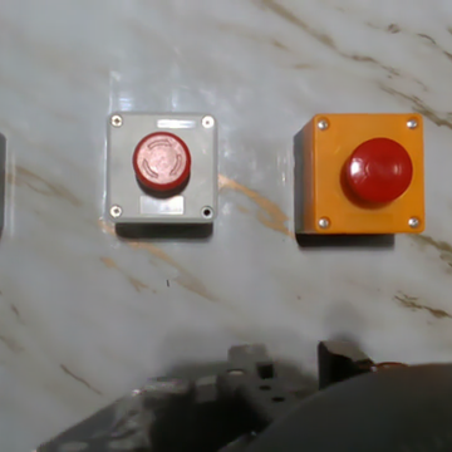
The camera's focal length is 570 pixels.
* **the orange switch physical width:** 8.5 centimeters
